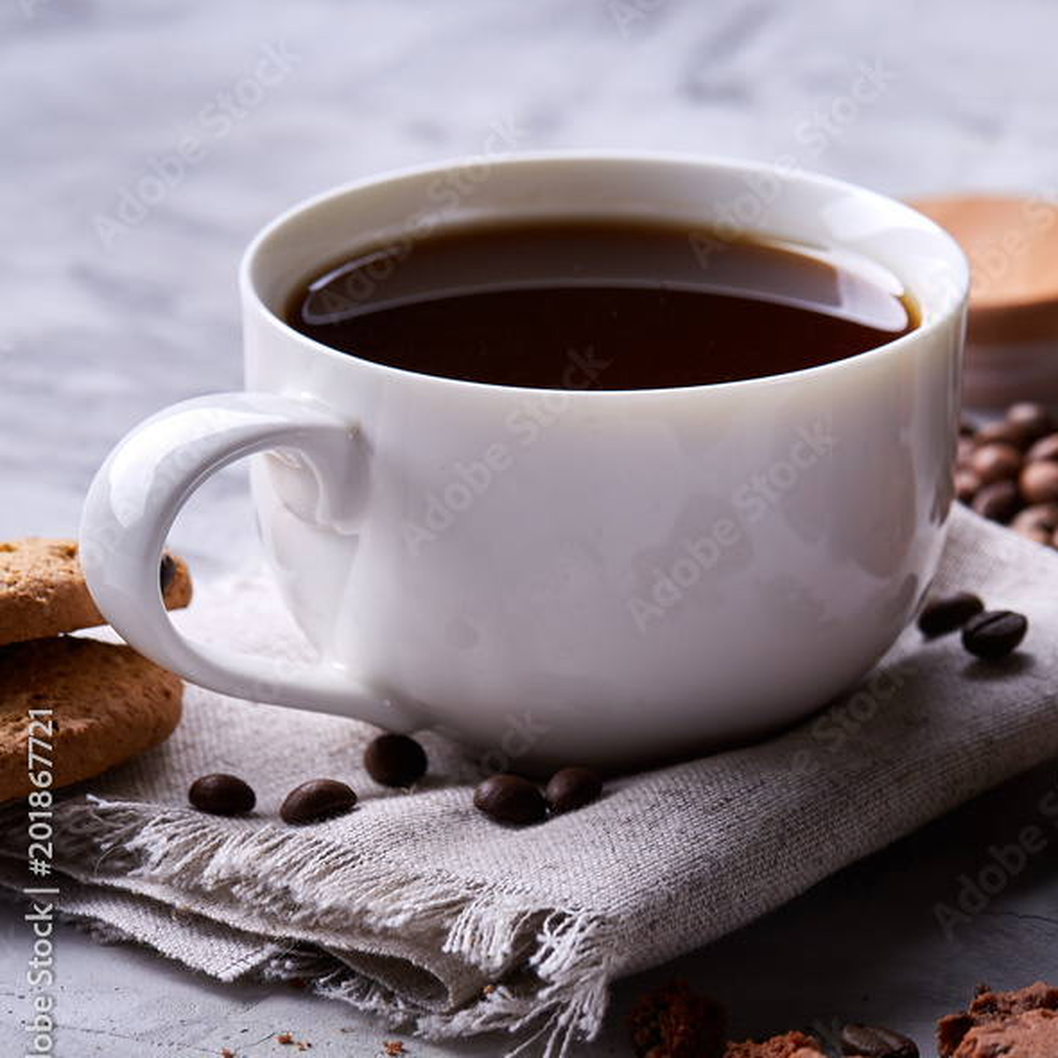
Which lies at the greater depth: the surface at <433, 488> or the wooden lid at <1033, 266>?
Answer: the wooden lid at <1033, 266>
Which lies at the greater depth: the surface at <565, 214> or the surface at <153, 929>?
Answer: the surface at <565, 214>
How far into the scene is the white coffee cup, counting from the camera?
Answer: 13.4 inches
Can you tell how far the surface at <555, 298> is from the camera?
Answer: 15.2 inches
